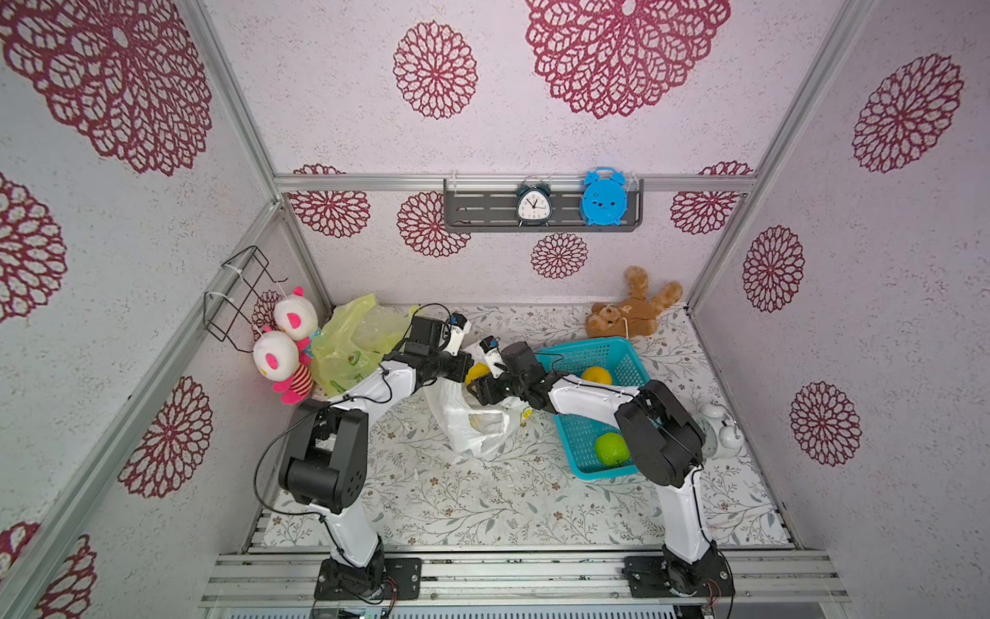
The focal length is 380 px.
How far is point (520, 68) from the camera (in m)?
0.781
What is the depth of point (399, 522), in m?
0.827
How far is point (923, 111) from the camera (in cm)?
60.7
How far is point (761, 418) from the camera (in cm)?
98.1
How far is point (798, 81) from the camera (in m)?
0.796
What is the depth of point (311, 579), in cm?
76.5
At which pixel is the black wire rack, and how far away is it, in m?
(229, 307), 0.765 m
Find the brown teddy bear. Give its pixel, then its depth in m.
(637, 315), 1.110 m
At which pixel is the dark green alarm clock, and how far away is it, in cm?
(534, 205), 91.9 cm
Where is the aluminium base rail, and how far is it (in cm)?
(791, 577), 77.2 cm
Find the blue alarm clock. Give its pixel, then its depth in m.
(605, 194), 0.917 m
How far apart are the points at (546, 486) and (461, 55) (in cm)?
92.3
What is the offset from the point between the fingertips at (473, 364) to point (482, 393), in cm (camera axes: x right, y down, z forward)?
2.6, 6.1, -6.8
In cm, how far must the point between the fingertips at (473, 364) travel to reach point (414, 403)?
20.3
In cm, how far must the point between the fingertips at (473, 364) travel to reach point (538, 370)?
21.1
